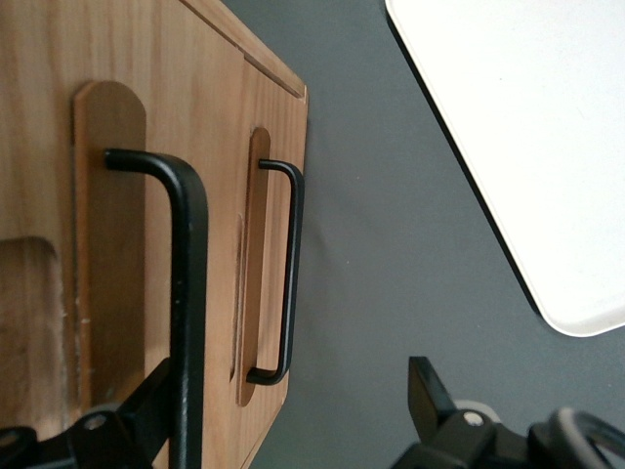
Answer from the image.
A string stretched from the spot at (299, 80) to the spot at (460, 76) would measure 15.0cm.
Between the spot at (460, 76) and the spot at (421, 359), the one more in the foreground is the spot at (421, 359).
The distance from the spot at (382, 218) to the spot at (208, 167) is 22.7cm.
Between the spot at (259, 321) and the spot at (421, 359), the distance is 18.3cm.
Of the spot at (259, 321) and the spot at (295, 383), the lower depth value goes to the spot at (259, 321).
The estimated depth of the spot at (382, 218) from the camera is 38.6cm.
